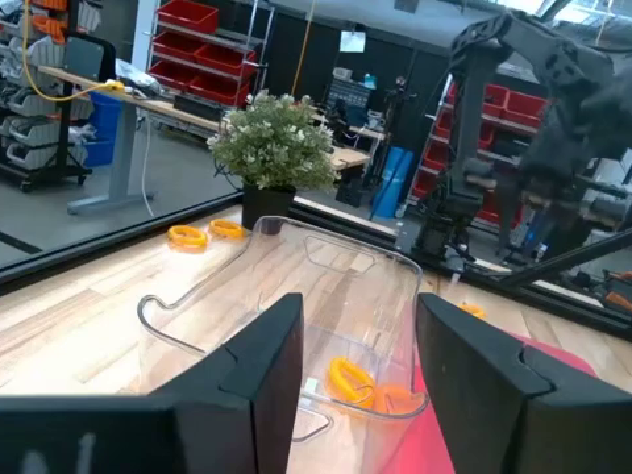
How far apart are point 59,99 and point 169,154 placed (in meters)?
1.529

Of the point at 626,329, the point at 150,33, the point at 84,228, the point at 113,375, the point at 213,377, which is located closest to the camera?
the point at 213,377

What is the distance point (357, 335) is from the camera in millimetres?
476

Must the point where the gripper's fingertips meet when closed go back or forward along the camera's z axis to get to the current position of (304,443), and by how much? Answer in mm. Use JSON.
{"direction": "forward", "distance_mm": 202}

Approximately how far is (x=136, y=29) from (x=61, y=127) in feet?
5.951

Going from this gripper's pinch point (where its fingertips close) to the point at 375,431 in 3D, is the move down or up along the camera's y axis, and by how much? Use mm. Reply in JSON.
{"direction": "down", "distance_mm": 115}

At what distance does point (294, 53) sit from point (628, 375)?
406.7 cm

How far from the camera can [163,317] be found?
0.415 meters

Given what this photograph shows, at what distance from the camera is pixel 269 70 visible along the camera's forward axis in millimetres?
4150

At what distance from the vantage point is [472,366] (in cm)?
7.3

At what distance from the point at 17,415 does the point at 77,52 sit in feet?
9.273

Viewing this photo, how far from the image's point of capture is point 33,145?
256.7 cm

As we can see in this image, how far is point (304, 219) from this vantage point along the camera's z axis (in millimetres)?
795

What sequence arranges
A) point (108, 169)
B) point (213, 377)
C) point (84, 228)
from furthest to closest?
point (108, 169) > point (84, 228) > point (213, 377)

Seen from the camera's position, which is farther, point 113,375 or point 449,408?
point 113,375

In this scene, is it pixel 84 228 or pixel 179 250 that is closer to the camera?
pixel 179 250

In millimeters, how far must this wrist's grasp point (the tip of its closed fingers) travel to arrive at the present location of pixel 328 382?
300

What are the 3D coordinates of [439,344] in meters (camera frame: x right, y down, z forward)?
(0.026, 0.022, 0.088)

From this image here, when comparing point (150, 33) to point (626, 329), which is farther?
point (150, 33)

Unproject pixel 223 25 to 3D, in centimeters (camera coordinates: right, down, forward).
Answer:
(-89.8, -204.7, 413.9)

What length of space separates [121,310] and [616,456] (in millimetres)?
427

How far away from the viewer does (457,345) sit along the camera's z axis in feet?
0.259

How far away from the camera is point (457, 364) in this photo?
0.079 metres

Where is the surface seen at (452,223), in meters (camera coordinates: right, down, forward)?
(0.234, -0.024, 0.728)

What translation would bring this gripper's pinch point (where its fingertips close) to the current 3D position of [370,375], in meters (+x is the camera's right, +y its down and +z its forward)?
(0.041, 0.114, 0.298)

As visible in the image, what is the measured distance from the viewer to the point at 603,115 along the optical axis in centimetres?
44.8

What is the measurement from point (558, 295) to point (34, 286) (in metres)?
0.765
